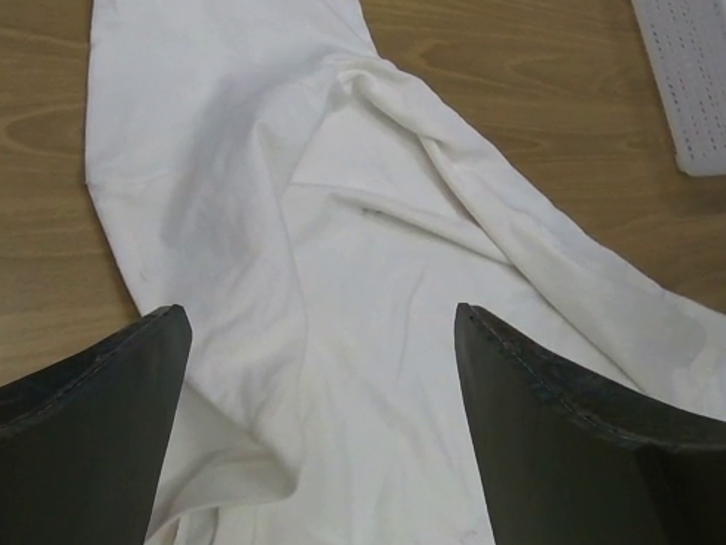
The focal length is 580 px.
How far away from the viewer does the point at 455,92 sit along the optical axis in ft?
1.523

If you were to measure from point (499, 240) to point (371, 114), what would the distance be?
137 mm

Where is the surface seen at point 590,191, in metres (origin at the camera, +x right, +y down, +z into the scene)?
(0.213, -0.076, 0.544)

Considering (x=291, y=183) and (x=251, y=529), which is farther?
(x=291, y=183)

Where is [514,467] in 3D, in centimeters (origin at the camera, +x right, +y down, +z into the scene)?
(2.7, 3.4, 10.4)

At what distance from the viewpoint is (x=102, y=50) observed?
0.304m

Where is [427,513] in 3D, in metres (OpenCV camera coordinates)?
(0.040, 0.149, 0.364)

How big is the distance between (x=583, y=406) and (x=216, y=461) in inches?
9.57

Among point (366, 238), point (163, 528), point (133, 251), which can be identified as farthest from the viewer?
point (366, 238)

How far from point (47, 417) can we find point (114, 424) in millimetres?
24

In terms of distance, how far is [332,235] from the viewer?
14.31 inches

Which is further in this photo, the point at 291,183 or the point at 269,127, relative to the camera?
the point at 291,183

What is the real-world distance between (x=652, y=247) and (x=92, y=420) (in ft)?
1.965

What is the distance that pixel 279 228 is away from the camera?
0.308 meters

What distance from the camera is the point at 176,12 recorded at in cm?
33.0

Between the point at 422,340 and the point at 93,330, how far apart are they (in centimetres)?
20.6

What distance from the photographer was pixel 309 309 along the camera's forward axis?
1.130 feet

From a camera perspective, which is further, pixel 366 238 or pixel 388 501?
pixel 366 238

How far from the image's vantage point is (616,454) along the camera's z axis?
0.066m

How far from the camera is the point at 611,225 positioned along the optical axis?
55.2cm

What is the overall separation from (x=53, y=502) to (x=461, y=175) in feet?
1.275

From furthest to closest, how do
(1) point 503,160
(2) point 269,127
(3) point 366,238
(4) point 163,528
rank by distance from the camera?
(1) point 503,160
(3) point 366,238
(2) point 269,127
(4) point 163,528

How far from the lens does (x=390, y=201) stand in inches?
15.35
